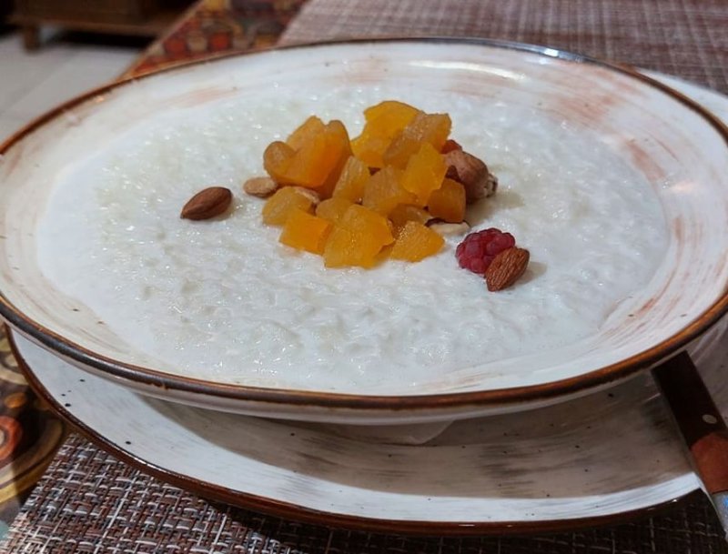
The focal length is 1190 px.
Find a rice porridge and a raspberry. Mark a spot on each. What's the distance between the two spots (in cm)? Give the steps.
Rice porridge: at (348, 308), depth ≈ 37.4 cm
Raspberry: at (482, 248), depth ≈ 38.9 cm
Offset in the image plane ≈ 4.8 cm
Depth offset = 38.9 − 37.4 = 1.5 cm
Straight-line distance = √(offset in the image plane² + depth offset²) = √(4.8² + 1.5²) = 5.0 cm
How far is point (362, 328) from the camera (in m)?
0.365
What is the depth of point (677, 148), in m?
0.436
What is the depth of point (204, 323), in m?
0.369
